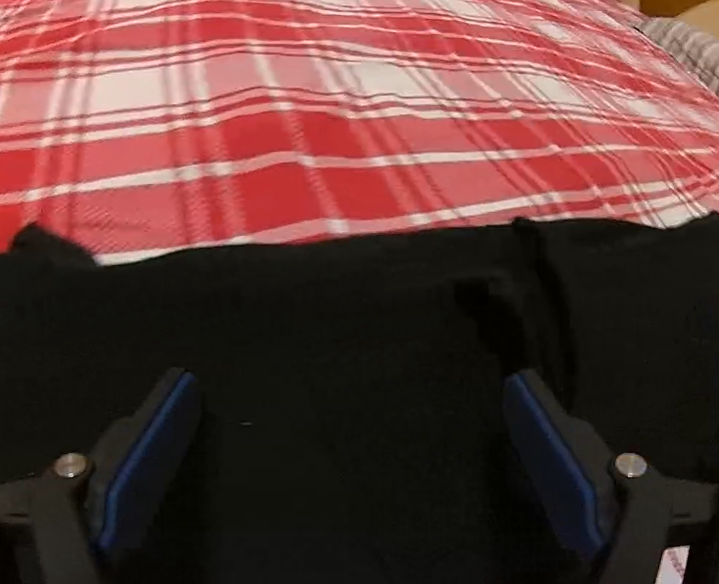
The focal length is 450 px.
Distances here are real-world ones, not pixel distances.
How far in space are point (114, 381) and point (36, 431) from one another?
3.0 cm

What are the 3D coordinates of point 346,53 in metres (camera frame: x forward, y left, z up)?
(0.272, 0.008, 0.163)

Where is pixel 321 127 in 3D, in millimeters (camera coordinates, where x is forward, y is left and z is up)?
(213, 19, 83)

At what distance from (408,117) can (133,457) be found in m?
0.225

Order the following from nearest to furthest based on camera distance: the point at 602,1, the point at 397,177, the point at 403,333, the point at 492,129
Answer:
the point at 403,333
the point at 397,177
the point at 492,129
the point at 602,1

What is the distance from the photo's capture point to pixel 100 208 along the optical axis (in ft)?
0.515

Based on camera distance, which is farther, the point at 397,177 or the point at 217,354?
the point at 397,177

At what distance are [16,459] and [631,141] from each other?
1.386ft

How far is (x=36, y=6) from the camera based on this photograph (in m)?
0.246

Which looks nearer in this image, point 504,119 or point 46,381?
point 46,381

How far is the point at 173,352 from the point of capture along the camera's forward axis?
12.1cm

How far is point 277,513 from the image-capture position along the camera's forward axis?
0.372 feet

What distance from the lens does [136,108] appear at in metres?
0.195

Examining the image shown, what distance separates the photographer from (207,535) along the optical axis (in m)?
0.107

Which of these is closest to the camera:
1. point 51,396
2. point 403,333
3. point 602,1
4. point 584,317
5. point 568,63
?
point 51,396

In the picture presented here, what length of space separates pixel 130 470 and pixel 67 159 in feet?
0.528

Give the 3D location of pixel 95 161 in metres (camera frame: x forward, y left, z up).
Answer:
(0.170, 0.121, 0.057)

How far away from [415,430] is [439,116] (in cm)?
19.3

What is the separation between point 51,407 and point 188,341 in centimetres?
4.8

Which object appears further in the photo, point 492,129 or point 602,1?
point 602,1

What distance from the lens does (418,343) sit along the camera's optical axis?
144 millimetres

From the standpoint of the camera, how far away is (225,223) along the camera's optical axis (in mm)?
167

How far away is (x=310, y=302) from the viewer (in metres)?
0.139
